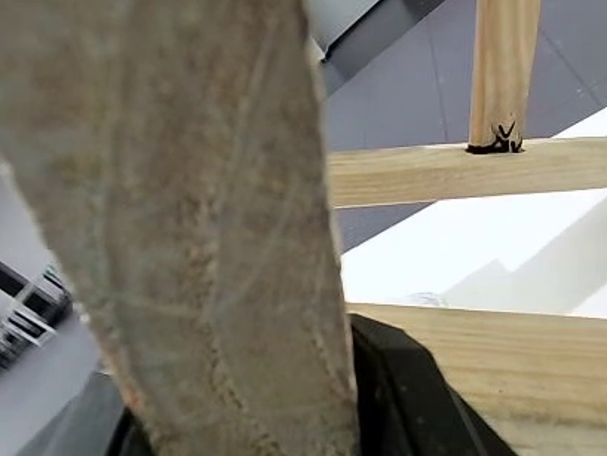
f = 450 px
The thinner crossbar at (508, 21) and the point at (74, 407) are 0.241 m apart.
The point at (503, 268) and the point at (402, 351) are 0.256 m apart.
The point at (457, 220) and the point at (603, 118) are 0.114 m apart.
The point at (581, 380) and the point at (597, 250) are 0.187 m apart.
